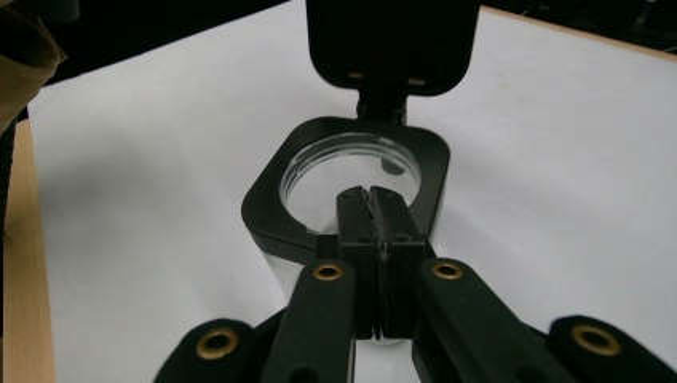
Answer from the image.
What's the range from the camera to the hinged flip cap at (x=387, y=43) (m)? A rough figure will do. 0.14 m.
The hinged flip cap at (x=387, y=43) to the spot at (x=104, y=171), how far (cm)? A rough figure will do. 26 cm.
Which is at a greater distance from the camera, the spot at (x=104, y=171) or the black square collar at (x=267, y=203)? The spot at (x=104, y=171).
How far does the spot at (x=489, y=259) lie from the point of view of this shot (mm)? 197 mm.
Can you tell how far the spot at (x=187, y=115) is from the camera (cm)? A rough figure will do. 33 cm.
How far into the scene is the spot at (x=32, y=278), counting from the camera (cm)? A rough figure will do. 22 cm.
